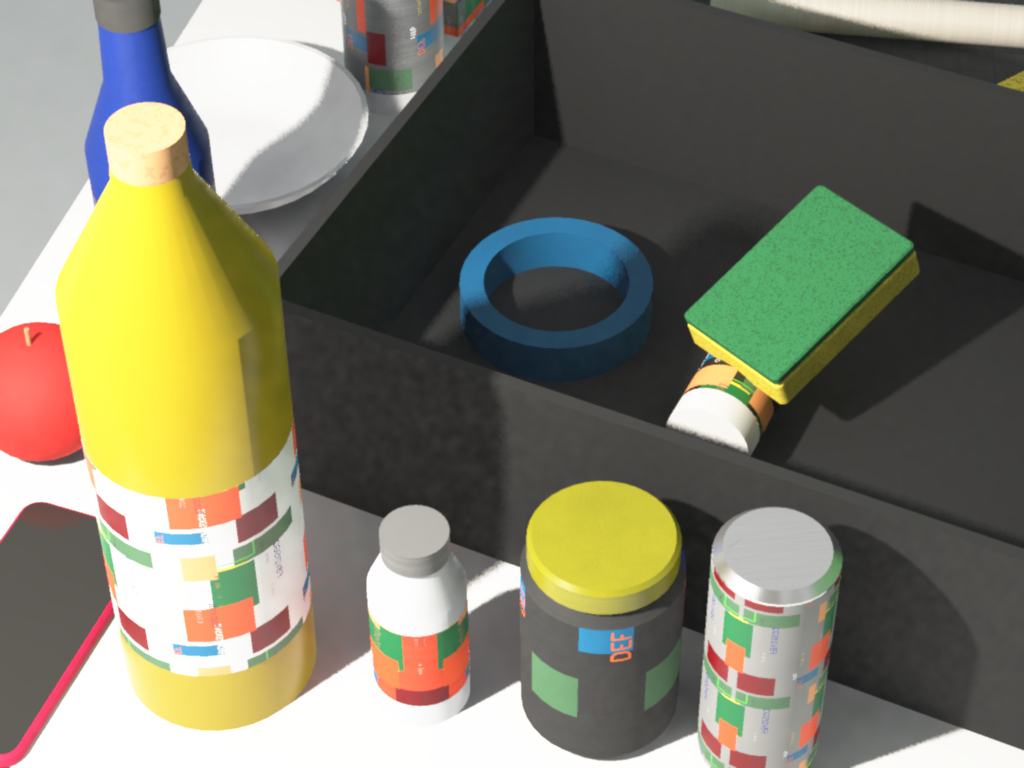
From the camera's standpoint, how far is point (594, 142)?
4.452 feet

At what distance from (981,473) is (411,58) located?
41.0 cm

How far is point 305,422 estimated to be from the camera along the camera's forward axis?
114.9 cm

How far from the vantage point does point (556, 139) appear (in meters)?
1.369

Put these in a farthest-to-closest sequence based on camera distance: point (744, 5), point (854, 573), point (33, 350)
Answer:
point (744, 5) → point (33, 350) → point (854, 573)

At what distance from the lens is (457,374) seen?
42.34 inches

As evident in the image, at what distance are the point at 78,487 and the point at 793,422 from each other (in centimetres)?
35.8

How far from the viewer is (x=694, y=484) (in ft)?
3.454

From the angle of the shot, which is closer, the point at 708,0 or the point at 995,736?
the point at 995,736

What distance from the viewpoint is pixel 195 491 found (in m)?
0.970

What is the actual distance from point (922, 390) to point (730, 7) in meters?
0.314

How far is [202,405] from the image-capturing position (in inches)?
36.92

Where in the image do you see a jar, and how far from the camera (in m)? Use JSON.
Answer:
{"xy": [601, 618], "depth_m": 1.000}

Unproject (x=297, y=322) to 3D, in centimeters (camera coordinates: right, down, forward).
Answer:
(-9.8, -2.8, 110.2)

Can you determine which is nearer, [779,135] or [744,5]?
[779,135]

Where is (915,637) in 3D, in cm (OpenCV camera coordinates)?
(17.7, 11.1, 105.4)

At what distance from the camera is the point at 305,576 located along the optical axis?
3.488 ft

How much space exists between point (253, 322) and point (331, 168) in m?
0.413
